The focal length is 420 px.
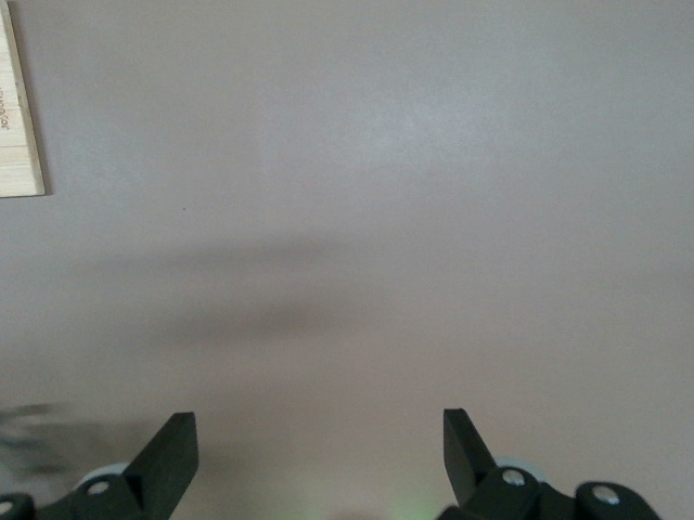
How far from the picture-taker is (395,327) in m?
0.604

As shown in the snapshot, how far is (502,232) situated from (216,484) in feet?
1.903

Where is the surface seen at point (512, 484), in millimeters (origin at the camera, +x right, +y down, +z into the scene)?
(40, 54, 101)

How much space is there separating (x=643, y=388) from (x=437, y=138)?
48.4 centimetres

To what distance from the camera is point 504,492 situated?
9.9 centimetres

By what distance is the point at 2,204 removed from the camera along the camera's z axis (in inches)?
22.39

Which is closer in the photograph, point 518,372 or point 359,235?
point 359,235

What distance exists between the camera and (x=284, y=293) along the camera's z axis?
0.594 metres

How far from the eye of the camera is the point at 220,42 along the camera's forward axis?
53.1 cm

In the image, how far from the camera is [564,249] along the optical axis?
0.582 m

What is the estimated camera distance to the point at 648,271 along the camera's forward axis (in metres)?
0.587

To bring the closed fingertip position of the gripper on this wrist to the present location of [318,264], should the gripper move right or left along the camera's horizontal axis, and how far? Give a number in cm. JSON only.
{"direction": "left", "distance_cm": 3.3}

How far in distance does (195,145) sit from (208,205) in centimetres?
8.0

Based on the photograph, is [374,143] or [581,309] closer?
[374,143]

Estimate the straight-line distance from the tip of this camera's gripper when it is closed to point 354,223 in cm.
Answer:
42.7

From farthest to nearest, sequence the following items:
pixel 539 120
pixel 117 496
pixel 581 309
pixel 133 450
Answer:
pixel 133 450, pixel 581 309, pixel 539 120, pixel 117 496

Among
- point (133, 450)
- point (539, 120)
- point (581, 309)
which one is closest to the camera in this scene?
point (539, 120)

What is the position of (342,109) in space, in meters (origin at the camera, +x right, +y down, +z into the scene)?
(-0.010, -0.198, 0.547)

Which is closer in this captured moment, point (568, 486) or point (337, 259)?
point (337, 259)

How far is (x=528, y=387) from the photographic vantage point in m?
0.622

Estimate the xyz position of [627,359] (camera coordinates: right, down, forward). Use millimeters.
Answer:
(409, 144, 612)

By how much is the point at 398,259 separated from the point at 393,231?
40mm

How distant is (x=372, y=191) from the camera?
56.7 centimetres

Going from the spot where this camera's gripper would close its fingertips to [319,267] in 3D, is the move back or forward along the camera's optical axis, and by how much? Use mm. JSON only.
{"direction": "forward", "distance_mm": 424}

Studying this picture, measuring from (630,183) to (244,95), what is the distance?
1.737 feet

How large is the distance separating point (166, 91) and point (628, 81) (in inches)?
23.62

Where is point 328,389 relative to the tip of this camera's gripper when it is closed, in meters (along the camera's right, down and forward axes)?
(-0.021, 0.130, 0.459)
